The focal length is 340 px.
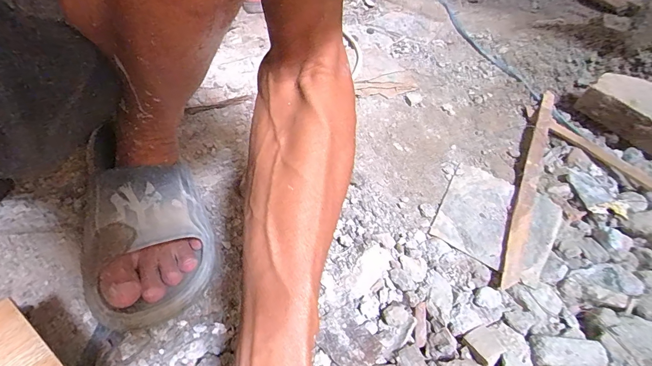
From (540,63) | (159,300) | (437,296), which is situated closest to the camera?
(159,300)

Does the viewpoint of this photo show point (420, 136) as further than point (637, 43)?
No

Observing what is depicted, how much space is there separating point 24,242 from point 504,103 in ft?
2.514

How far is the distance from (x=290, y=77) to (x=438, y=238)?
299 millimetres

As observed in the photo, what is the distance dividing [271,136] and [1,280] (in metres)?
0.338

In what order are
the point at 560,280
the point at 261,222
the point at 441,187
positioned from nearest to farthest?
1. the point at 261,222
2. the point at 560,280
3. the point at 441,187

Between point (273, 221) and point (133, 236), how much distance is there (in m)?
0.187

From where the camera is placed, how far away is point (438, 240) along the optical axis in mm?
443

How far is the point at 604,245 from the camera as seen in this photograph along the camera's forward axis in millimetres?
465

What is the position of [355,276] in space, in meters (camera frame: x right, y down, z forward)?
(0.033, 0.105, 0.389)

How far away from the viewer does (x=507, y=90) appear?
69.6 cm

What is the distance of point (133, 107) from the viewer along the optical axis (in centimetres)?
30.8

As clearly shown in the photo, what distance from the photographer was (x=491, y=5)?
103.0 cm

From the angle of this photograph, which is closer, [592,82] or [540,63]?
[592,82]

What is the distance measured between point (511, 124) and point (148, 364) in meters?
0.648

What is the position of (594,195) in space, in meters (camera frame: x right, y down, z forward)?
(0.396, 0.019, 0.508)

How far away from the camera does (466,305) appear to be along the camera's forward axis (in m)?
0.382

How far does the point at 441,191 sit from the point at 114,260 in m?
0.412

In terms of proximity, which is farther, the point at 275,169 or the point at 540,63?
the point at 540,63

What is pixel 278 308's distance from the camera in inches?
8.15

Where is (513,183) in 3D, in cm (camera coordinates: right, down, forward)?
(28.4, 0.0, 52.3)

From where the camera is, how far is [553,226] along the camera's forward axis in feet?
1.555

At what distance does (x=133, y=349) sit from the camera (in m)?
0.319
